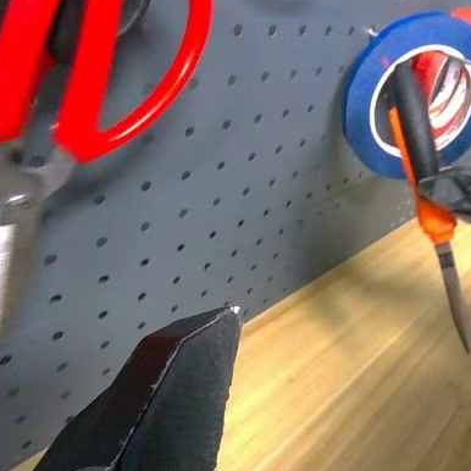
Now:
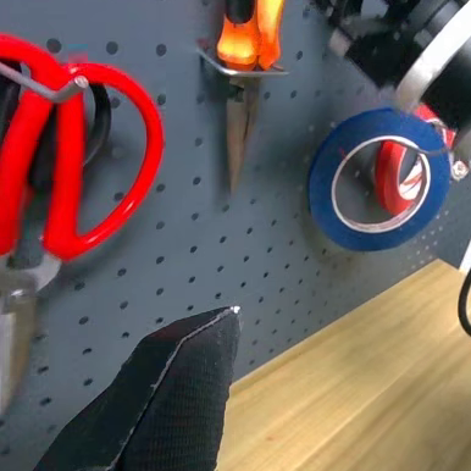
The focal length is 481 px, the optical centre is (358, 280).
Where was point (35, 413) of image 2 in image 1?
[45, 348]
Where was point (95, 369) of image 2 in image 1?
[111, 302]
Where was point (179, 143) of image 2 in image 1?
[220, 29]
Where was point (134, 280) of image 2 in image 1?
[158, 196]
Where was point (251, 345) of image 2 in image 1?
[267, 282]
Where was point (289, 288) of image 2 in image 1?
[310, 220]
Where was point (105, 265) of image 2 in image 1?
[127, 175]
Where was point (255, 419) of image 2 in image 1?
[276, 357]
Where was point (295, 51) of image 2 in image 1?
out of view
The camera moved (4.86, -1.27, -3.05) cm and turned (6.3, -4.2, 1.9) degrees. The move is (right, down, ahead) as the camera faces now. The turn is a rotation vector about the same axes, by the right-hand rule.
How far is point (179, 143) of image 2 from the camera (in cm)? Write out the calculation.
Match in image 1: (220, 29)
Lens distortion: small
Without the rotation = (220, 29) rotated by (-6.3, 4.2, -1.9) degrees = (256, 100)
Parallax in x = 256 − 179 = 77 px
Pixels from centre = 256 − 358 = -102 px
Depth = (focal length × move right − pixels from centre × move ahead) ÷ parallax = (481 × 4.86 − (-102) × (-3.05)) ÷ 77 = (2337.66 − 311.1) ÷ 77 = 2026.56 ÷ 77 = 26.3 cm
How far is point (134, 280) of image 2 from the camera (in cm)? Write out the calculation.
Match in image 1: (158, 196)
Lens distortion: small
Without the rotation = (158, 196) rotated by (-6.3, 4.2, -1.9) degrees = (199, 257)
Parallax in x = 199 − 134 = 65 px
Pixels from centre = 199 − 358 = -159 px
Depth = (focal length × move right − pixels from centre × move ahead) ÷ parallax = (481 × 4.86 − (-159) × (-3.05)) ÷ 65 = (2337.66 − 484.95) ÷ 65 = 1852.71 ÷ 65 = 28.5 cm
